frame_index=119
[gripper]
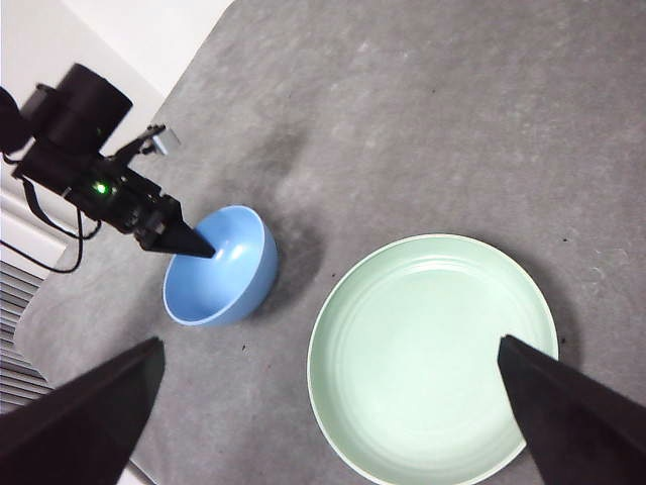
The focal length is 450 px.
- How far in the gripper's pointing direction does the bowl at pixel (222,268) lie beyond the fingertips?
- Around 36.9cm.
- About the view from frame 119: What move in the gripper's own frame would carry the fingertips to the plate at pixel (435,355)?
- Right 8.3cm, down 14.5cm and forward 20.2cm.
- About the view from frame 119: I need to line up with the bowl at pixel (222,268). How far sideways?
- Left 12.4cm.
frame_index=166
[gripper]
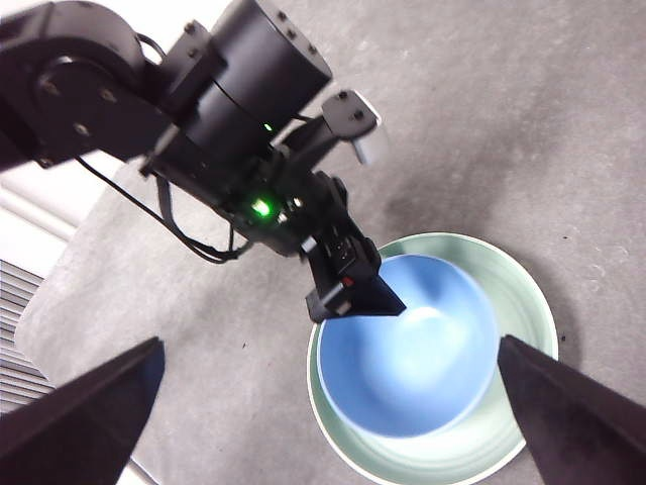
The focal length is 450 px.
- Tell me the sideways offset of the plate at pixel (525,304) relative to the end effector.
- Right 14.6cm.
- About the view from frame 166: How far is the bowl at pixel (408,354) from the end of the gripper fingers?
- Around 27.0cm.
